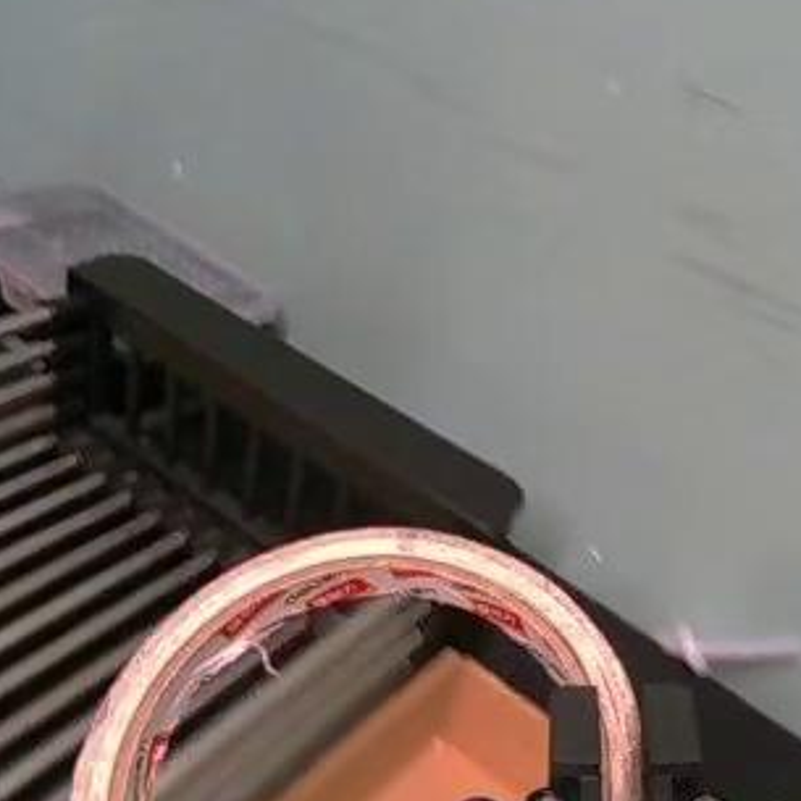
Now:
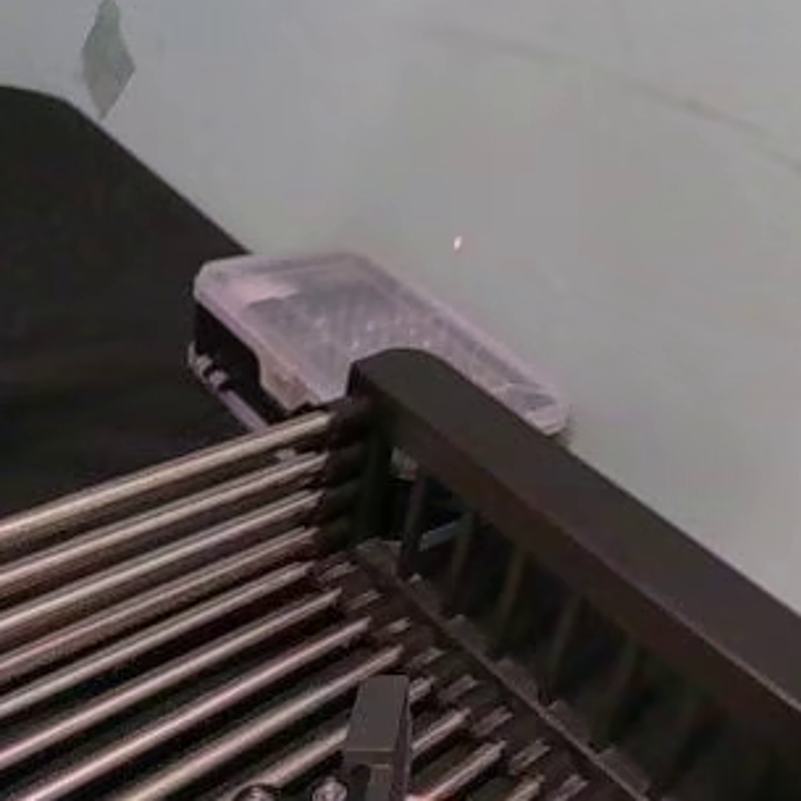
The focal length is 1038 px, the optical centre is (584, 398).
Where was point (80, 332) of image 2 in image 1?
out of view
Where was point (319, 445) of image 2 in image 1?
[43, 334]
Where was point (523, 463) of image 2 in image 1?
[208, 332]
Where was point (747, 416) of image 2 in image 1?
[409, 291]
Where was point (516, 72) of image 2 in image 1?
[202, 19]
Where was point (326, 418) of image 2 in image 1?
[49, 313]
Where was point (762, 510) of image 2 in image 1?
[431, 366]
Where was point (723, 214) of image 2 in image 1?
[371, 129]
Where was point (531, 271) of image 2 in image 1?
[237, 189]
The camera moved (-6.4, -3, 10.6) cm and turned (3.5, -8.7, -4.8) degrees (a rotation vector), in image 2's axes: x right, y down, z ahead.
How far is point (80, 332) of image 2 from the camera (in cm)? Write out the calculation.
Match in image 1: out of view, so can't triangulate
Depth by eye: about 47.6 cm
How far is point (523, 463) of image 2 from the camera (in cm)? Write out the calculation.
Match in image 1: (208, 332)
Lens distortion: small
Without the rotation = (208, 332) rotated by (-3.5, 8.7, 4.8) degrees = (383, 374)
Parallax in x = 383 - 523 = -140 px
Pixels from centre = 383 - 584 = -201 px
Depth = (focal length * move right - pixels from centre * move ahead) / parallax = (1038 * (-6.4) - (-201) * 10.6) / (-140) = (-6643.2 - (-2130.6)) / (-140) = -4512.6 / (-140) = 32.2 cm
